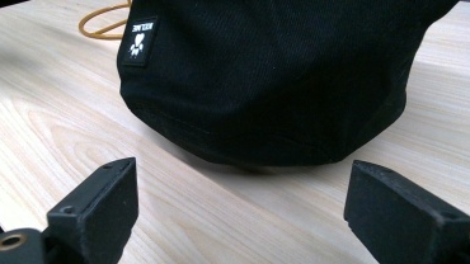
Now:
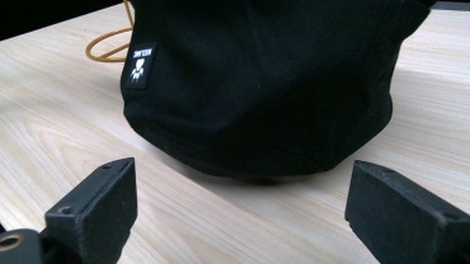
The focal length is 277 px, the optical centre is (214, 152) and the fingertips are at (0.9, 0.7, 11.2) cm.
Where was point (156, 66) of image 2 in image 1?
[158, 42]
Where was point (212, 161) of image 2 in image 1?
[216, 148]
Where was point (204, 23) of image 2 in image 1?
out of view
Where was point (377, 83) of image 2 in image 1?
[400, 69]
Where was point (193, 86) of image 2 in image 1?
[199, 65]
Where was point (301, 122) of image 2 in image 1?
[315, 109]
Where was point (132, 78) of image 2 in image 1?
[131, 54]
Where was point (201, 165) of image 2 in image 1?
[203, 151]
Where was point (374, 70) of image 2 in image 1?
[399, 55]
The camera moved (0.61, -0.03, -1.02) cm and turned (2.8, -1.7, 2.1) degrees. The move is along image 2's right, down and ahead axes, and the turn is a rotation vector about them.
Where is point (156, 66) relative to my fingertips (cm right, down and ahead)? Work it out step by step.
Match in image 1: (158, 42)
Lens distortion: small
Without the rotation = (158, 42) rotated by (-2.8, 1.7, -2.1) degrees = (164, 60)
Parallax in x = 164 - 156 = 8 px, too small to triangulate
Estimated depth: about 16.8 cm
Right of the camera = (x - centre x) * depth / focal length = (156 - 214) * 16.8 / 277 = -3.5 cm
Down from the camera = (y - centre y) * depth / focal length = (66 - 152) * 16.8 / 277 = -5.2 cm
Offset = (right, down, depth) - fingertips = (-3.5, -5.2, 16.8) - (0.9, 0.7, 11.2) = (-4.4, -5.9, 5.6) cm
Between the fingers? no
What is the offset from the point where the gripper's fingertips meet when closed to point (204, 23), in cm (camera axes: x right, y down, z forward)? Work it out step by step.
Match in image 1: out of view, so can't triangulate
Estimated depth: about 14.3 cm
Right of the camera = (x - centre x) * depth / focal length = (204 - 214) * 14.3 / 277 = -0.5 cm
Down from the camera = (y - centre y) * depth / focal length = (23 - 152) * 14.3 / 277 = -6.7 cm
Offset = (right, down, depth) - fingertips = (-0.5, -6.7, 14.3) - (0.9, 0.7, 11.2) = (-1.4, -7.4, 3.1) cm
Between the fingers? no
